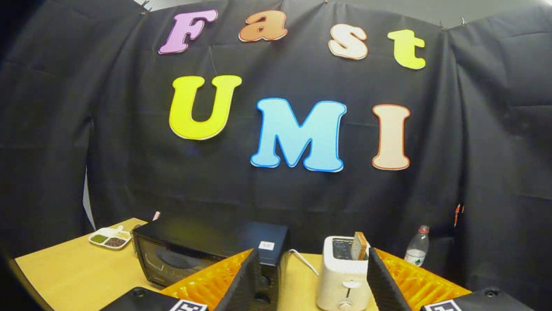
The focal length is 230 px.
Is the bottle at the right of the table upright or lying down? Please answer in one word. Upright
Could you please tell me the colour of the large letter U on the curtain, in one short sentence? The letter U is yellow.
How far into the scene is the black toaster oven at pixel (194, 254), counting from the camera (mm)? 380
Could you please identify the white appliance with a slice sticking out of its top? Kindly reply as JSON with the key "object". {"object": "toaster"}
How far is it from the black toaster oven at pixel (194, 254) over to the plastic bottle at pixel (417, 248) (mm)? 546
